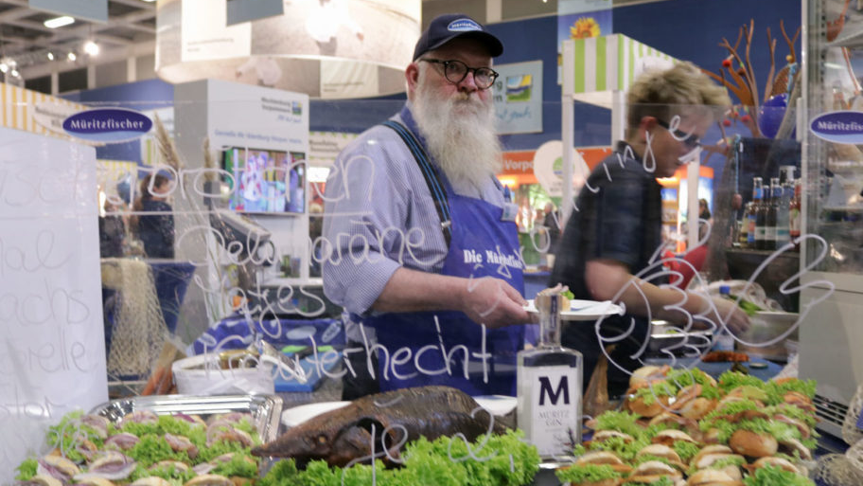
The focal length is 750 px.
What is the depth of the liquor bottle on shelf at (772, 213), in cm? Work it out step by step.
Opposite edges: (774, 178), (769, 249)
True span ≈ 13.9 cm
Apparent span = √((774 - 769)² + (249 - 178)²) = 71 px
Distance = focal length · true span / apparent span = 750 · 13.9 / 71 = 146.8 cm
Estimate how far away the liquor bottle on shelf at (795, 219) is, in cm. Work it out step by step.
Opposite edges: (796, 178), (796, 250)
True span ≈ 14.7 cm
Apparent span = 250 - 178 = 72 px
Distance = focal length · true span / apparent span = 750 · 14.7 / 72 = 153.1 cm
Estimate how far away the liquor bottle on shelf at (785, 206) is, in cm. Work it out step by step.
Opposite edges: (787, 166), (782, 245)
True span ≈ 15.4 cm
Apparent span = √((787 - 782)² + (245 - 166)²) = 79 px
Distance = focal length · true span / apparent span = 750 · 15.4 / 79 = 146.2 cm
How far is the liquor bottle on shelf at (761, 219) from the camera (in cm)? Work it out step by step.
Opposite edges: (762, 181), (759, 249)
True span ≈ 13.1 cm
Apparent span = √((762 - 759)² + (249 - 181)²) = 68 px
Distance = focal length · true span / apparent span = 750 · 13.1 / 68 = 144.5 cm
